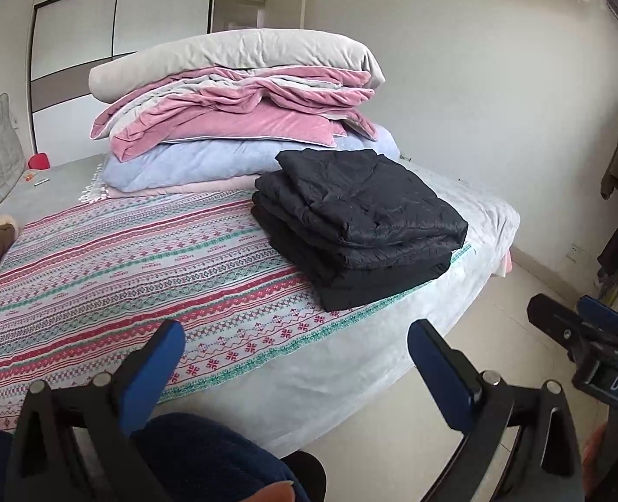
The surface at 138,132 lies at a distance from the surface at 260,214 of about 40.8 cm.
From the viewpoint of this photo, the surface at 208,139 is 65.2 cm away.
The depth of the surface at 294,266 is 47.4 cm.
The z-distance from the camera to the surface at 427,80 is 164.1 cm.
